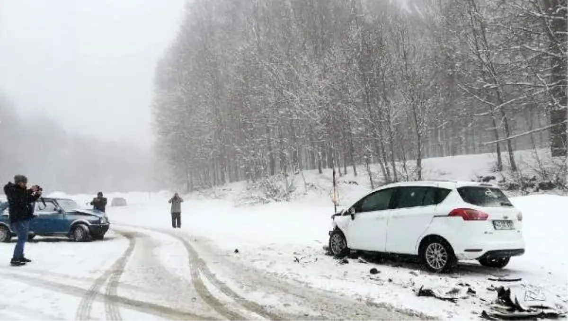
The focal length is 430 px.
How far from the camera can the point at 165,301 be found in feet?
20.1

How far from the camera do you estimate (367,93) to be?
22.6 metres

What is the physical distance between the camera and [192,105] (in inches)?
1510

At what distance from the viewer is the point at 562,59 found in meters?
16.1

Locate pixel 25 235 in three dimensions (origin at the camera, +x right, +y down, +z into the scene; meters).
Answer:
(-5.90, 1.70, 9.72)

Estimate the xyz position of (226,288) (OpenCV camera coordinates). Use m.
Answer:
(-0.94, 2.09, 6.96)

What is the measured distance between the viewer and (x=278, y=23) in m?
31.7

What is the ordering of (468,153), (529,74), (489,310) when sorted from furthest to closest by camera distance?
(468,153)
(529,74)
(489,310)

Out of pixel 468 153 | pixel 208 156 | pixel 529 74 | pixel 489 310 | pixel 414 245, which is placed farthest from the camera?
pixel 468 153

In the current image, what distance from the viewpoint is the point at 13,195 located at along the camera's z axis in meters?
9.72

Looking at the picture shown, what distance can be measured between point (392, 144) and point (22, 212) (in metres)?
17.5

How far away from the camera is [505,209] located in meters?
7.73

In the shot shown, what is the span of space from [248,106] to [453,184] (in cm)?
2507

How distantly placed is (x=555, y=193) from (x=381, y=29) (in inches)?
486

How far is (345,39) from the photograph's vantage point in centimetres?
2578

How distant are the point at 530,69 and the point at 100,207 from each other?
1995cm

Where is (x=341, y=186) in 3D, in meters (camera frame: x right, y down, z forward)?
(3.59, 1.61, 26.59)

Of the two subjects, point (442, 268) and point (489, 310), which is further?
point (442, 268)

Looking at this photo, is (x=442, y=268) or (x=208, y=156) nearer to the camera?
(x=442, y=268)

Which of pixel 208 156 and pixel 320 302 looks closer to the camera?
pixel 320 302

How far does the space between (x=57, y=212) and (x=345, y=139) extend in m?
16.7

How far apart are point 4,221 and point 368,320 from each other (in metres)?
14.3

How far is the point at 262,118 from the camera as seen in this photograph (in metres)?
31.1
